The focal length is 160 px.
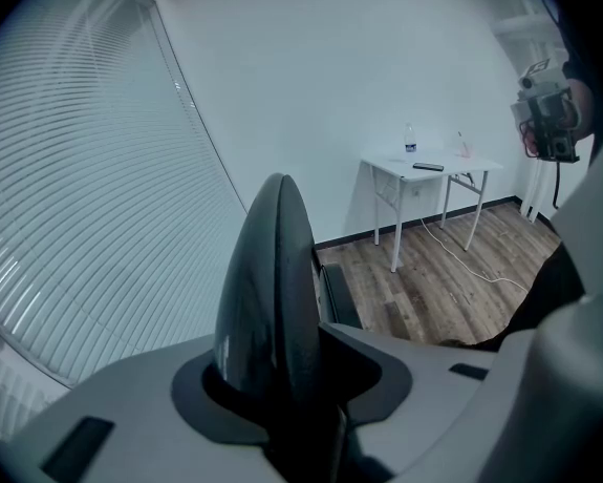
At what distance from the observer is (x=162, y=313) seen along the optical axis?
329mm

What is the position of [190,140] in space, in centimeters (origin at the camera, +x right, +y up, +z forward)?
(-54.5, 51.6, 61.3)

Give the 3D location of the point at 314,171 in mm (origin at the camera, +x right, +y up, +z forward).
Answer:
(100, 537, 1169)

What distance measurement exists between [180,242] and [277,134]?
958 millimetres

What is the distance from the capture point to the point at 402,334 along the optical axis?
0.788 meters

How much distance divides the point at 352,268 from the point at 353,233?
36.0 cm

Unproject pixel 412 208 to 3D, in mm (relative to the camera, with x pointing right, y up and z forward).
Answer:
(1079, 327, 1369)

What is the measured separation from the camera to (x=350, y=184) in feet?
4.041

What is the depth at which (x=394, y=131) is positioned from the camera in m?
0.999

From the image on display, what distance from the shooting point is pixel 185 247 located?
488 millimetres

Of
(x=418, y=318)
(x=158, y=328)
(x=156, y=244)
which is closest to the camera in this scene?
(x=158, y=328)

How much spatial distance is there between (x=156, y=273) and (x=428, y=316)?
1.371 meters

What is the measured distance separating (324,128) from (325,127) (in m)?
0.010

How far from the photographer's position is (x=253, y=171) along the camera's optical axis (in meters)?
1.133

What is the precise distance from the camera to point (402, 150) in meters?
1.074

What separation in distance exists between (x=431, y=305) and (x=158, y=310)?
1396 mm

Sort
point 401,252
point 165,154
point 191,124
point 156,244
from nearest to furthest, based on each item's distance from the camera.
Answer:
point 156,244, point 165,154, point 191,124, point 401,252

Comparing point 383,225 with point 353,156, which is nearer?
point 353,156

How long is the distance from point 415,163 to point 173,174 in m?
1.235

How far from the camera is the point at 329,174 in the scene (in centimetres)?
118.6

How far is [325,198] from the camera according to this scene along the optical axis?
129.5 centimetres

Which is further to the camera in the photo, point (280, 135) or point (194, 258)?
point (280, 135)

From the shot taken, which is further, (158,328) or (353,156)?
(353,156)
